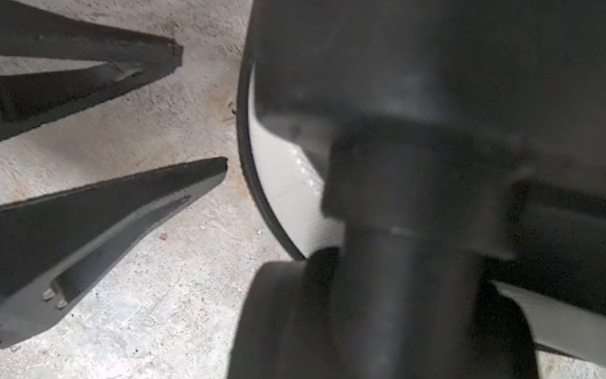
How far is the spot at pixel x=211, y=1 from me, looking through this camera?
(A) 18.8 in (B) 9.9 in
(B)
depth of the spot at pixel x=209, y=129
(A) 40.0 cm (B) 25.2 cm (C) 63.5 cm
(B)
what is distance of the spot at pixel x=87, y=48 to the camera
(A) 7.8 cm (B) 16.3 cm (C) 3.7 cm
(B)
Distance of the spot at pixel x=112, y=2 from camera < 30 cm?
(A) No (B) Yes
(B)
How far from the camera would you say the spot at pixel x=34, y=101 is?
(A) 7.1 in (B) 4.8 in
(A)
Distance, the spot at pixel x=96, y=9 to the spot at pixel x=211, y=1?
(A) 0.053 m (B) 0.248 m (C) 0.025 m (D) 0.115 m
(A)
